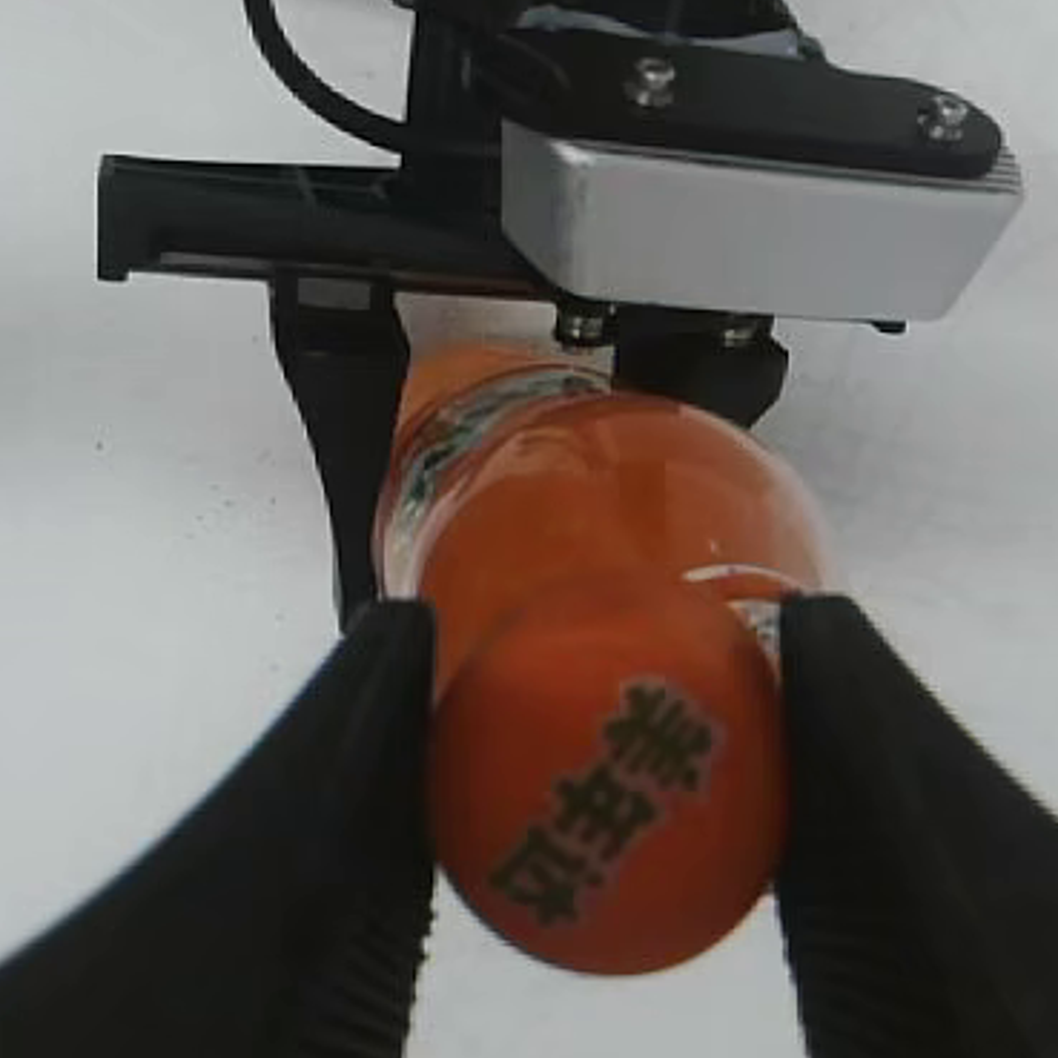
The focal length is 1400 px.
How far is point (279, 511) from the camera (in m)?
0.346
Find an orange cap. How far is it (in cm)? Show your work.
Pixel: (609, 735)
Opposite edges: (607, 577), (607, 973)
Span in the image = 973 - 577 = 396 px
Actual span ≈ 3.0 cm
Depth = focal length · actual span / span in the image = 1400 · 3.0 / 396 = 10.6 cm
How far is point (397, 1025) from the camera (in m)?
0.101
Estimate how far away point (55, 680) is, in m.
0.338
